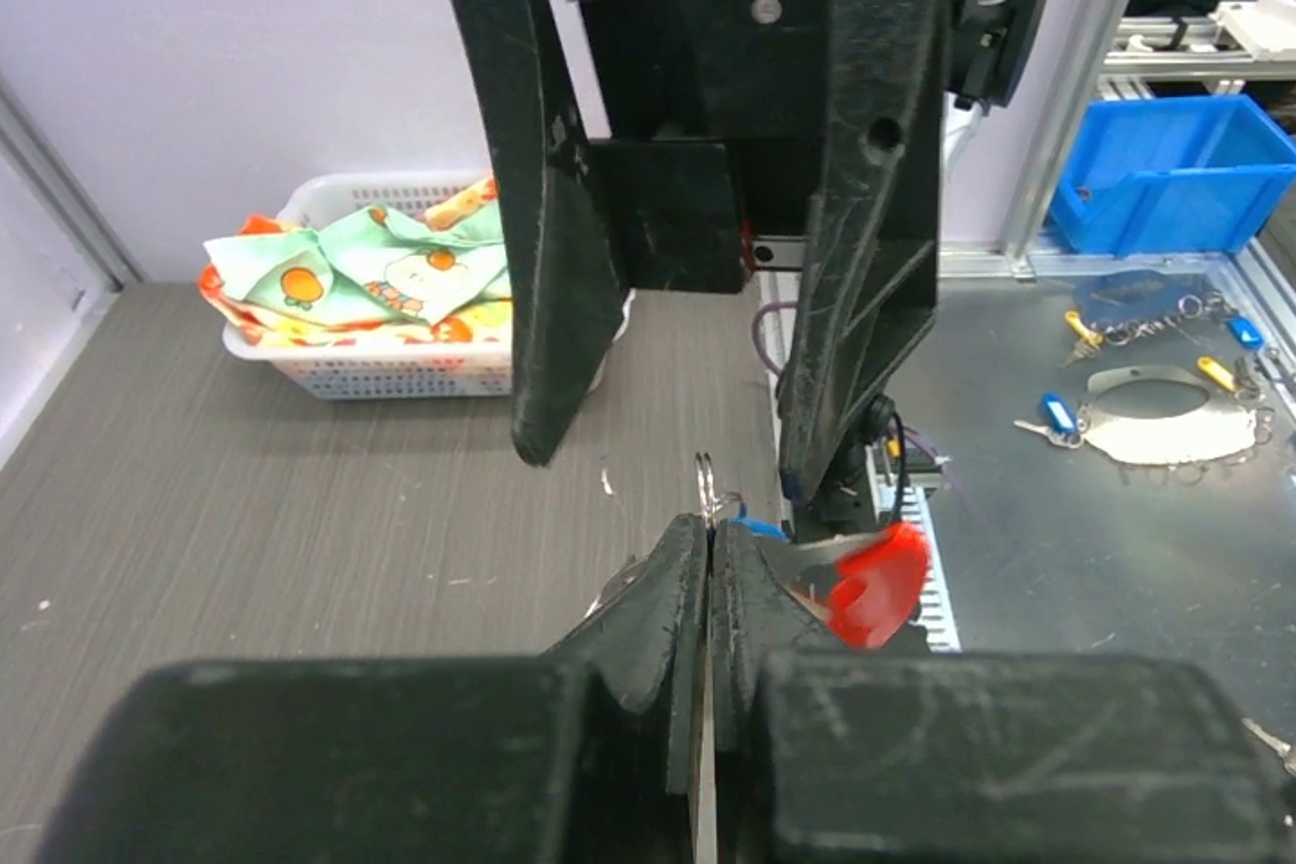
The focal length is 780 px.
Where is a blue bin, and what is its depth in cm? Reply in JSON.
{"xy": [1170, 211], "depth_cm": 83.7}
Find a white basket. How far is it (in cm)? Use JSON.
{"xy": [450, 368], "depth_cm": 69.6}
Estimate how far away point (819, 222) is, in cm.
16.6
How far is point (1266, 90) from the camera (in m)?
1.20
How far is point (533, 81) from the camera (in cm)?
18.5
